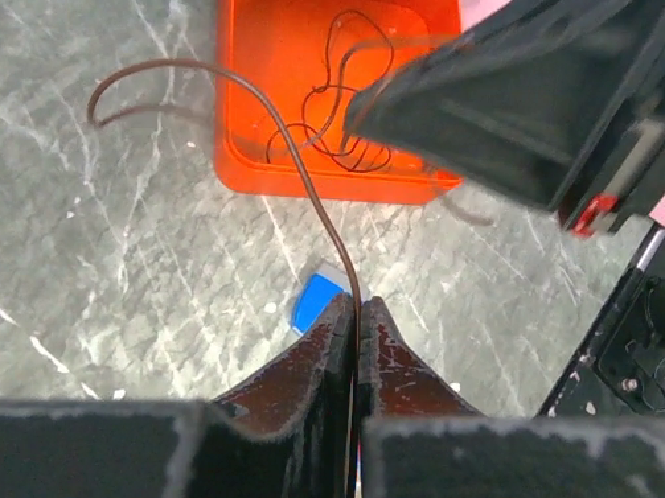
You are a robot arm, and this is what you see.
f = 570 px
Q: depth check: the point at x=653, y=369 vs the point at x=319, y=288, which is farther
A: the point at x=653, y=369
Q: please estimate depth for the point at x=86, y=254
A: 386 millimeters
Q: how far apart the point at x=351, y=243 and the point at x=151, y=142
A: 162 millimeters
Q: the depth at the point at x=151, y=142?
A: 413 millimeters
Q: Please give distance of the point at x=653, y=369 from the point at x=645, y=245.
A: 123 millimeters
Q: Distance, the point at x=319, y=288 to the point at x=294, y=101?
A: 151 millimeters
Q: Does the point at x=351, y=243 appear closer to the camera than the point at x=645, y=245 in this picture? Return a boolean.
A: true
